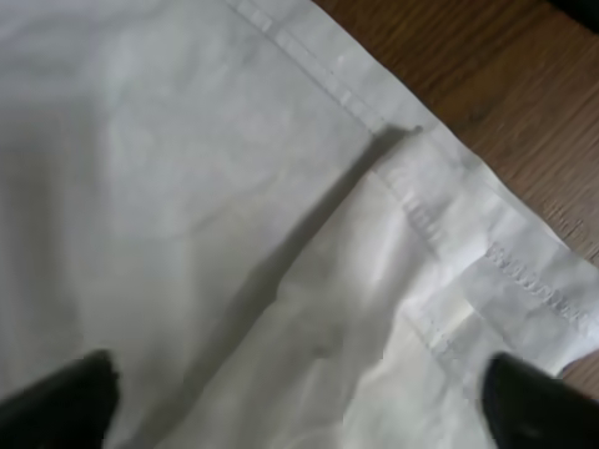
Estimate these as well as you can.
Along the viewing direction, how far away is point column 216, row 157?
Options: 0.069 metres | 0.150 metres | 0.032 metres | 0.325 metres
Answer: 0.150 metres
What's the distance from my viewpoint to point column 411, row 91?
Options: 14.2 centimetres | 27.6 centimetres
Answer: 14.2 centimetres
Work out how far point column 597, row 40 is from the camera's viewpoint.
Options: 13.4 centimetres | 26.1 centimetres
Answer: 13.4 centimetres
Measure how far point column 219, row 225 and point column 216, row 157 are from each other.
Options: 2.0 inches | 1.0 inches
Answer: 1.0 inches
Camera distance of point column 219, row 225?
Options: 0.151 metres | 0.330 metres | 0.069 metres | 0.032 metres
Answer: 0.151 metres
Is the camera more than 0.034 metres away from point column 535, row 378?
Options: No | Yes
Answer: Yes
